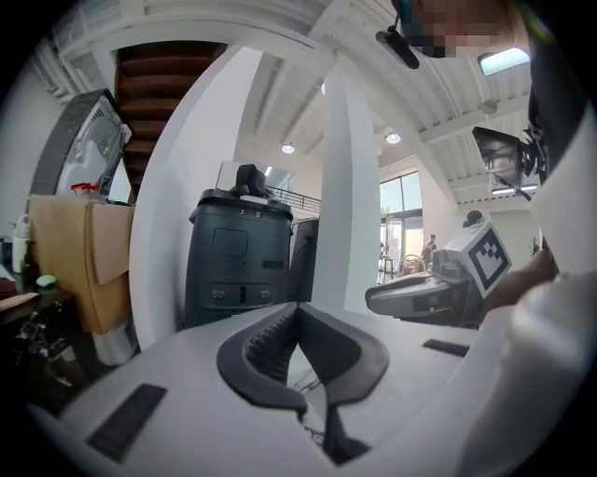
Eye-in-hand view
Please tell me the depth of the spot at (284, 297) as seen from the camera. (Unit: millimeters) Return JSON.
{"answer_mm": 747}
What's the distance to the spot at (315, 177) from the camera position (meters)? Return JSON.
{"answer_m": 6.15}
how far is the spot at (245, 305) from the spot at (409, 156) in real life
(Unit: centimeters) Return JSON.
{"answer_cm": 639}
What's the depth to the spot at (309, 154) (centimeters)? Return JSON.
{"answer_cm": 581}
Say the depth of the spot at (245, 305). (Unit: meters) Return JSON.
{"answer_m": 0.63}
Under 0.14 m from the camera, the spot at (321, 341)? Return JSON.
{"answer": true}
